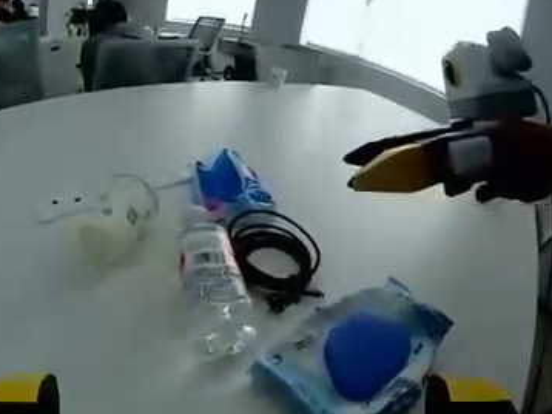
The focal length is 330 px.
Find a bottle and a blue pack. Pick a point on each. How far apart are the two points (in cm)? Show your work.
Bottle: at (219, 323), depth ≈ 26.0 cm
Blue pack: at (353, 365), depth ≈ 27.1 cm
Gap across the image ≈ 12.8 cm
Depth gap = 27.1 - 26.0 = 1.1 cm
Straight-line distance = √(gap across the image² + depth gap²) = √(12.8² + 1.1²) = 12.8 cm
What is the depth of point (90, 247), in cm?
32.1
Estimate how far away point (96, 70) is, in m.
1.040
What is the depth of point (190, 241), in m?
0.310
